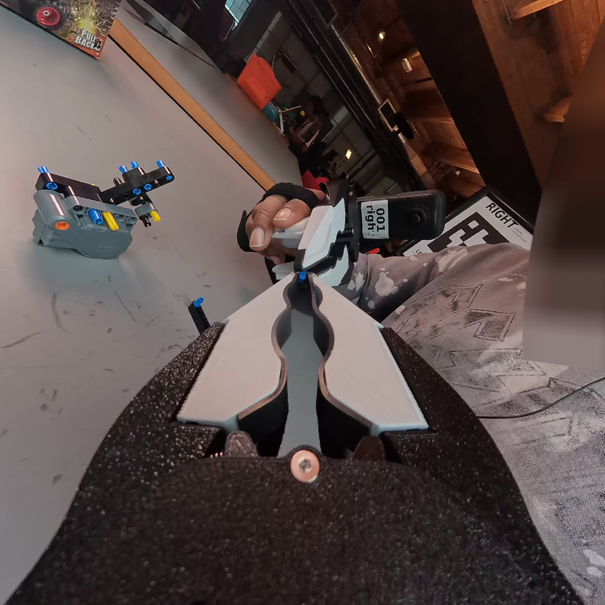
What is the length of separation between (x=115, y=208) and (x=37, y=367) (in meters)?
0.11

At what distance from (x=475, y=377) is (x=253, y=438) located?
257 mm

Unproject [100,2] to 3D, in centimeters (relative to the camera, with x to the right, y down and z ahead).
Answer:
(-26.9, -39.8, 33.7)

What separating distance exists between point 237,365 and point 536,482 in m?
0.24

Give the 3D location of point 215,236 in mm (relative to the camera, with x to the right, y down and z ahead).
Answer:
(-115, -88, 336)

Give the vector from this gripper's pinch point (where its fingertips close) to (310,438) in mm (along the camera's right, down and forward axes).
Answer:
(8, 143, 88)

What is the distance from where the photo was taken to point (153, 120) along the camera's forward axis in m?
0.41

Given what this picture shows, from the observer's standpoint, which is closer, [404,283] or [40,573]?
[40,573]

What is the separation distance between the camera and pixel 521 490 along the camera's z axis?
0.18 m

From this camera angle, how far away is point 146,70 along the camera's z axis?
514 millimetres

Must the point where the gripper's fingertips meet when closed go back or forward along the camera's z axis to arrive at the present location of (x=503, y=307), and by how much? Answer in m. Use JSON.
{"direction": "forward", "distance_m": 0.132}

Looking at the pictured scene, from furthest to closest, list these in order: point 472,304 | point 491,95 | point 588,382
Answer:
point 491,95 → point 472,304 → point 588,382

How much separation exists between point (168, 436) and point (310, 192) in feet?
0.65

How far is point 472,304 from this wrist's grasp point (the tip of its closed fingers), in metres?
0.26

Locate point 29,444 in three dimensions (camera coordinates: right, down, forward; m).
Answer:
(-0.119, 0.062, 0.110)

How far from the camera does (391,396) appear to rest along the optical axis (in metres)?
0.07

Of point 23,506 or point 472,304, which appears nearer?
point 23,506

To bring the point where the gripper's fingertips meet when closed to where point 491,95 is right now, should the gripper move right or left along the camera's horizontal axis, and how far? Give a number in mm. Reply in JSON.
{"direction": "right", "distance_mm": 2297}

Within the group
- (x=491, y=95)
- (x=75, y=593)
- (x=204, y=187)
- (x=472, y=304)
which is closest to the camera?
(x=75, y=593)

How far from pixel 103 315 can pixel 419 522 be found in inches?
7.75

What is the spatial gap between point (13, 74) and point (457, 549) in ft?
1.43

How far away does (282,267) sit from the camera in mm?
214

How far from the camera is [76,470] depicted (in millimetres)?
116

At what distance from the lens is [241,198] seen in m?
0.49

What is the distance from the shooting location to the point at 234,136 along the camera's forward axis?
2.035ft

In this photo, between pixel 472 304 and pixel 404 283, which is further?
pixel 404 283

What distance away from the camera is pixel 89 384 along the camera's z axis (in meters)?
0.14
